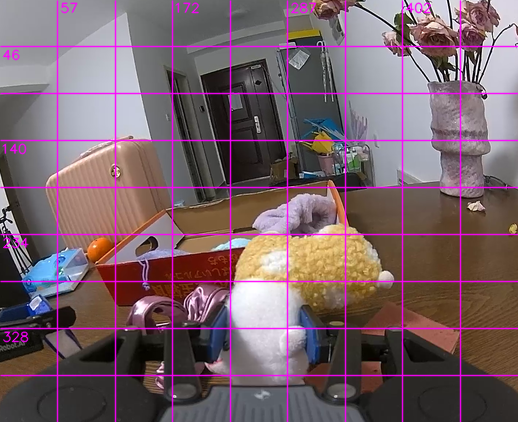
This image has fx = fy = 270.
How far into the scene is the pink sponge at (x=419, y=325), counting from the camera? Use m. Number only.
0.16
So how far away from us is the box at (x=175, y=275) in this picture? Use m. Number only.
0.29
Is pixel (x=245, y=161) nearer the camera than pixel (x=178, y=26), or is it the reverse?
pixel (x=178, y=26)
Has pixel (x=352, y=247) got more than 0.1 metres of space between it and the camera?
yes
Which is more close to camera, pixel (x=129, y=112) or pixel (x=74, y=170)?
pixel (x=74, y=170)
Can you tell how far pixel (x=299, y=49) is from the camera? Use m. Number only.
2.60
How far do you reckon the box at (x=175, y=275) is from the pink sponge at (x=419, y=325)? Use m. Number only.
0.25
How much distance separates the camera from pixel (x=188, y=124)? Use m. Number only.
3.86
